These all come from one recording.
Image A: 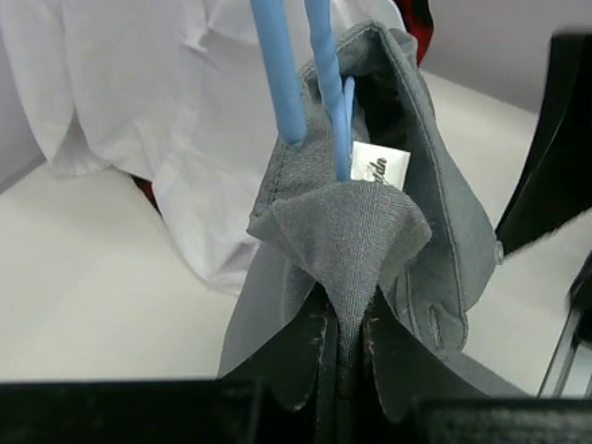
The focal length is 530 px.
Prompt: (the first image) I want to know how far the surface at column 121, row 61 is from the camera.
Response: approximately 596 mm

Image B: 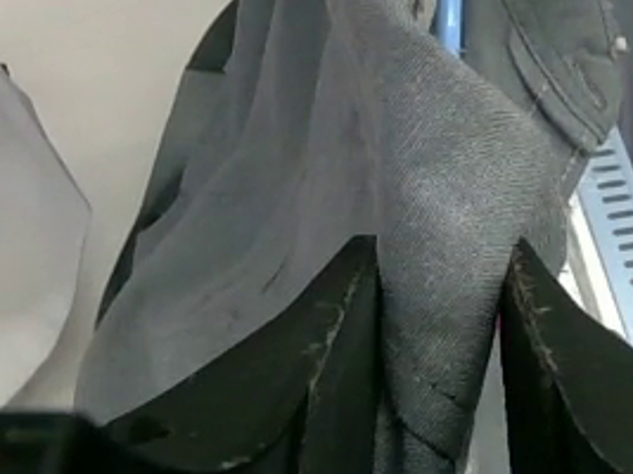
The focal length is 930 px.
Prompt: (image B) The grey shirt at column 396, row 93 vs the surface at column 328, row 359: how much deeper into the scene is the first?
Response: approximately 42 mm

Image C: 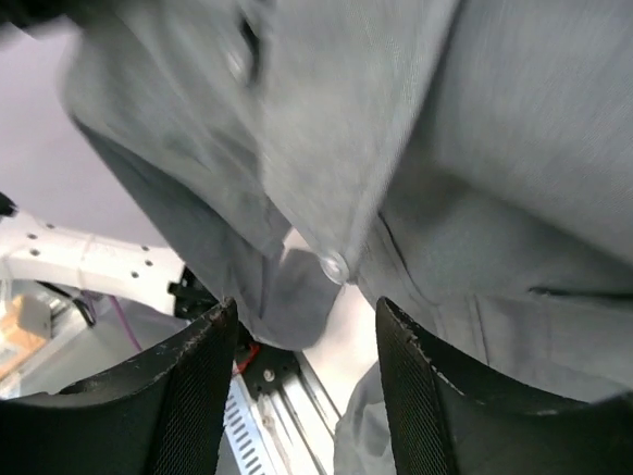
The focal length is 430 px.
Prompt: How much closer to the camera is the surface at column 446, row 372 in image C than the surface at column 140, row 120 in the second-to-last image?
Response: 488 mm

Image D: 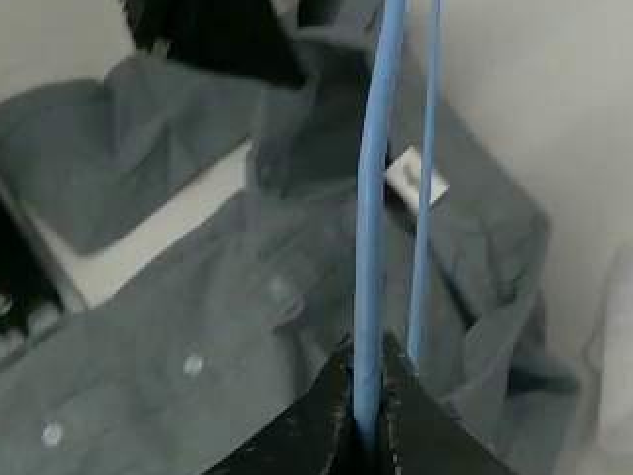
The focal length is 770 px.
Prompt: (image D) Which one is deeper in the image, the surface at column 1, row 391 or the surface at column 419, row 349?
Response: the surface at column 1, row 391

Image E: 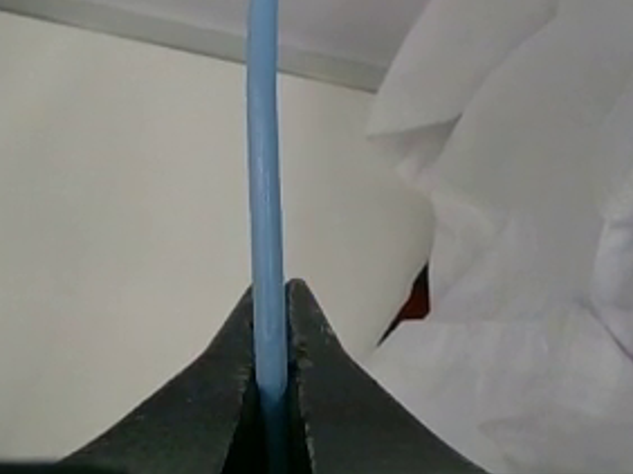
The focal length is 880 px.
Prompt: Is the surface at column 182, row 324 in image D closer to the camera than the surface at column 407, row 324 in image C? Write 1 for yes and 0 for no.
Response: 0

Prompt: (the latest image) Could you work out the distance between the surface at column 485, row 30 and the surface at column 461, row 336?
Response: approximately 177 mm

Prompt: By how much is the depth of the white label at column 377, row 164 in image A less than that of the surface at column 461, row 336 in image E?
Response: 356 mm

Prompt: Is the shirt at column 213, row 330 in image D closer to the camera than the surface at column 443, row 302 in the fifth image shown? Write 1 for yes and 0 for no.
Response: 1

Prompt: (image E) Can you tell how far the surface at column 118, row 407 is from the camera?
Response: approximately 564 mm

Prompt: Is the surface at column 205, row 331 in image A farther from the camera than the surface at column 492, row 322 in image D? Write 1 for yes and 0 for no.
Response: 1

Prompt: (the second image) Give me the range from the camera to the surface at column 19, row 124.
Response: approximately 451 mm

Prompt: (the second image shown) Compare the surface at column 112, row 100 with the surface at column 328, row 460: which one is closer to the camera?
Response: the surface at column 328, row 460

